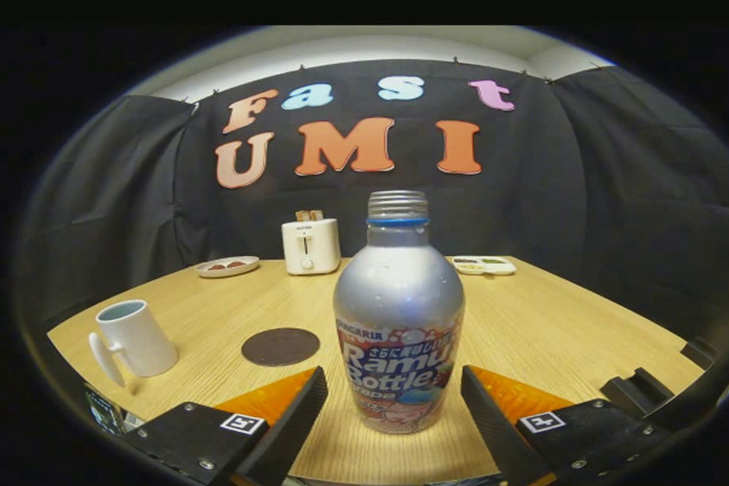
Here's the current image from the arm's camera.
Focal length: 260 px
Does the bottle measure less than 10 cm from side to side? Return JSON. Answer: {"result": true}
Q: distance between the oblong tray seen at (483,265) and the bottle seen at (398,302), in cm? Round it. Return JSON. Answer: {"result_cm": 54}
